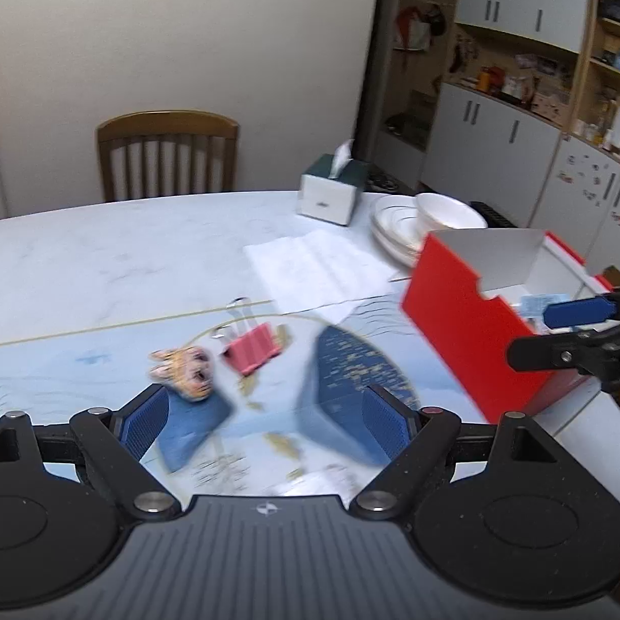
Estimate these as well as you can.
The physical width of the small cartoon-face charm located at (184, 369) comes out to 5.2 centimeters.
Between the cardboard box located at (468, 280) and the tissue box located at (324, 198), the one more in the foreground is the cardboard box.
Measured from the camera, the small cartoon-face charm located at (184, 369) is 31.7 centimeters away.
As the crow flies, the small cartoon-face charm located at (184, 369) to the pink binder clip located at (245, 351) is 6.4 centimeters.
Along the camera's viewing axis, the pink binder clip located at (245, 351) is 35.4 centimeters out.
